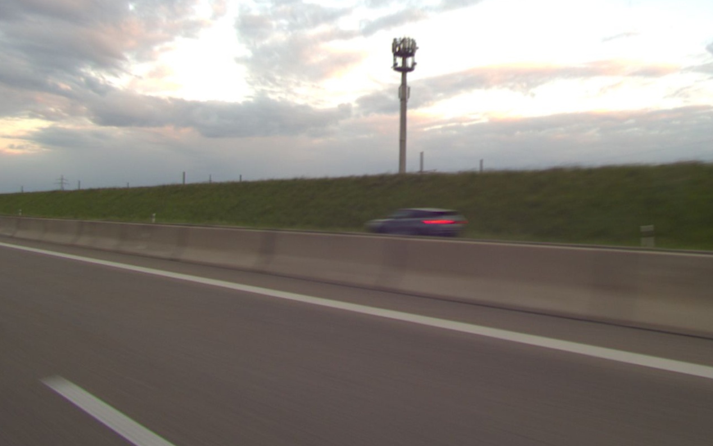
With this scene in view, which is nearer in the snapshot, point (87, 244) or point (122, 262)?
point (122, 262)

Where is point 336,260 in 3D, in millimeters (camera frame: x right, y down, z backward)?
(-329, 608, -9771)

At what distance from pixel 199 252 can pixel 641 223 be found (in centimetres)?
2173

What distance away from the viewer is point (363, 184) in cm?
4698

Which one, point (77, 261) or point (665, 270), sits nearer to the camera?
point (665, 270)

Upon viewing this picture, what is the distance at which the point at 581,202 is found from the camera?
30.0 m

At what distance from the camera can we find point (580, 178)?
32735 mm

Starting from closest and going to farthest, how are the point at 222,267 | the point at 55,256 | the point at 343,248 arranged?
the point at 343,248 < the point at 222,267 < the point at 55,256

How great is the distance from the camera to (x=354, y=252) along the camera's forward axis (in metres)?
9.48

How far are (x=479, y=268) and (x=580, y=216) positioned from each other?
23959mm

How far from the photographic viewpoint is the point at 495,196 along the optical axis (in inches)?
1385

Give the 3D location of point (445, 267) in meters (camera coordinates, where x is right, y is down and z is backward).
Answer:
(1.28, 0.63, -8.03)

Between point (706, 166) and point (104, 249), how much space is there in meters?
28.3

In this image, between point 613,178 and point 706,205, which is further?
point 613,178

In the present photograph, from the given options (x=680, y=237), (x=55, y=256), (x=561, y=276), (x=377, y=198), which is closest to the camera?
(x=561, y=276)

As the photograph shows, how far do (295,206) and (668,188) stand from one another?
3006cm

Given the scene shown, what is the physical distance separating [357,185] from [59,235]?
2910 cm

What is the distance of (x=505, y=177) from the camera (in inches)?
1462

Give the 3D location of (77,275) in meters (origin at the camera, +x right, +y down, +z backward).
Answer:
(-5.62, 1.01, -12.04)

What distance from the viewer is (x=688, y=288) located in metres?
5.65

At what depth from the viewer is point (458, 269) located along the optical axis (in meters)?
7.87

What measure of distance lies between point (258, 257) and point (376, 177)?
3602 centimetres

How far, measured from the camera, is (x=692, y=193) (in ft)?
86.8
